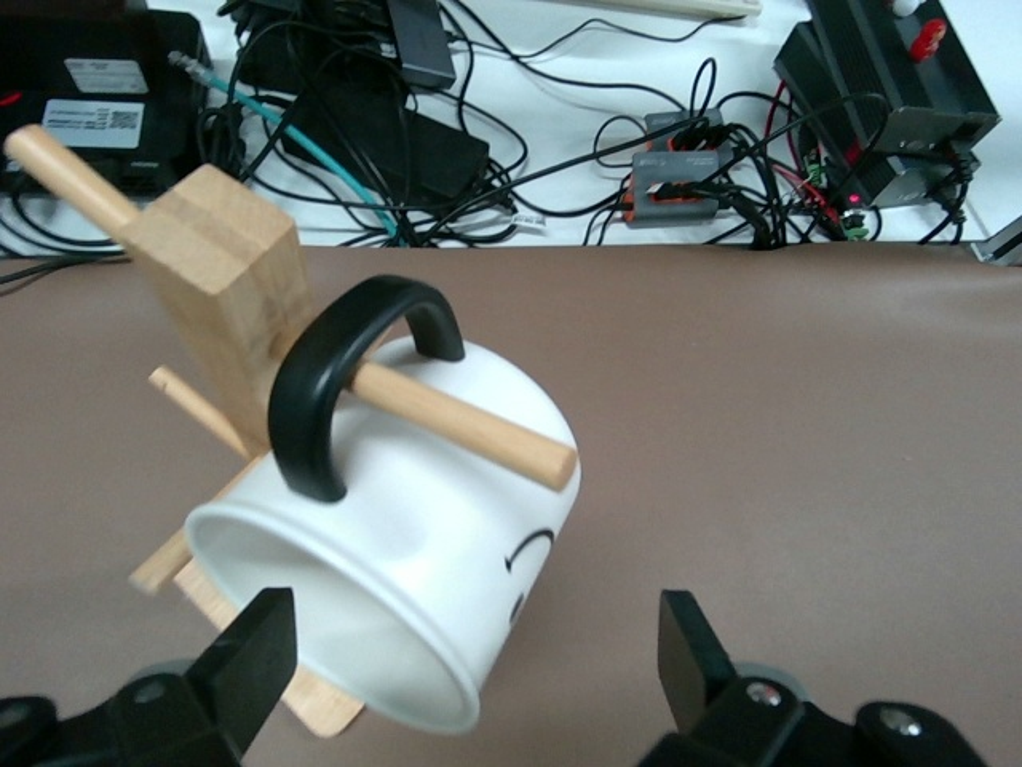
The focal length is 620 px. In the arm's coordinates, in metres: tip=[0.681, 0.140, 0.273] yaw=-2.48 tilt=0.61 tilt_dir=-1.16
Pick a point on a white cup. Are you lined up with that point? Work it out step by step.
White cup: at (409, 574)
Where the gripper would land if lowered straight down: (477, 624)
Gap right in the picture: about -0.019 m
Gap up in the picture: about 0.007 m
Picture right, in the arm's axes = (cos(yaw), sin(yaw)) = (cos(-2.48), sin(-2.48)) = (-0.789, -0.614)
Picture up, in the arm's axes = (-sin(yaw), cos(yaw)) = (0.614, -0.789)
Move = gap right * picture right + gap up * picture up = -0.019 * (-0.789, -0.614) + 0.007 * (0.614, -0.789) = (0.019, 0.006) m
Goal = tip + move = (0.681, 0.140) + (0.019, 0.006) = (0.700, 0.146) m
Length of the move = sqrt(0.019^2 + 0.006^2) = 0.01992 m
Lined up (within 0.02 m)? 0.01992 < 0.02, so yes
